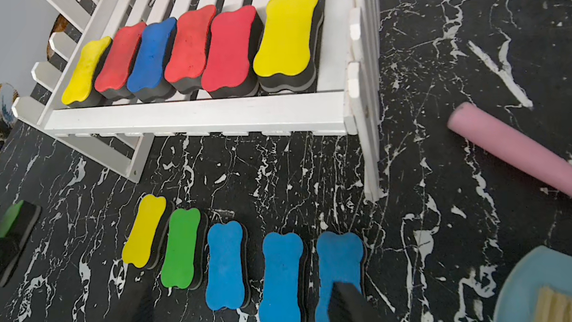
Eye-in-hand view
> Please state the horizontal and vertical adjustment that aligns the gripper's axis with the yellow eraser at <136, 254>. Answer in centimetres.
It's 12.1 centimetres left and 19.2 centimetres down.
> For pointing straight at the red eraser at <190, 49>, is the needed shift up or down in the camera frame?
That's a move up.
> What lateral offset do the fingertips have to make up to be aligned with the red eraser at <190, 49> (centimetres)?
Maybe 4.8 centimetres left.
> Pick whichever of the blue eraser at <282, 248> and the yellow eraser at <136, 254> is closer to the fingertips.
I'd say the blue eraser.
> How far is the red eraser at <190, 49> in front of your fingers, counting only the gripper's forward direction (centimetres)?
18.9 centimetres in the pointing direction.
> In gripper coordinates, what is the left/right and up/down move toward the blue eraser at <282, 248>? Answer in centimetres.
It's 3.0 centimetres right and 13.8 centimetres down in the gripper's frame.
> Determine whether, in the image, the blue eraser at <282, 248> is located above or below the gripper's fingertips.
The blue eraser at <282, 248> appears above the gripper's fingertips in the image.
